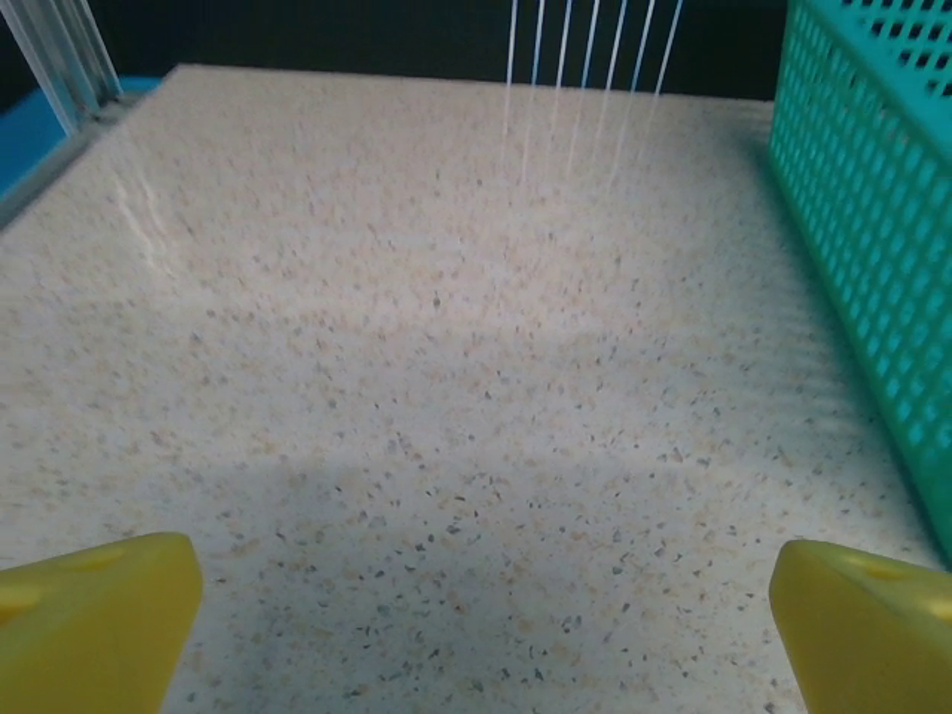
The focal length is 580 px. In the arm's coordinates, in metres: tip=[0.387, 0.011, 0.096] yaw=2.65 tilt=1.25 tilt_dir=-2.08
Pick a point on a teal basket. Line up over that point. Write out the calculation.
Teal basket: at (860, 137)
Going straight down, the gripper lands at: (466, 708)
Error right in the picture ≈ 0.148 m
Error up in the picture ≈ 0.181 m
Picture right, in the arm's axes = (cos(yaw), sin(yaw)) = (cos(2.65), sin(2.65)) = (-0.882, 0.472)
Picture up, in the arm's axes = (-sin(yaw), cos(yaw)) = (-0.472, -0.882)
Move = error right × picture right + error up × picture up = 0.148 × (-0.882, 0.472) + 0.181 × (-0.472, -0.882) = (-0.216, -0.090) m
Goal = tip + move = (0.387, 0.011) + (-0.216, -0.090) = (0.171, -0.079) m
Length of the move = √((-0.216)² + (-0.090)²) = 0.234 m
Lined up before the move (within 0.02 m)? 0.234 ≥ 0.02, so no
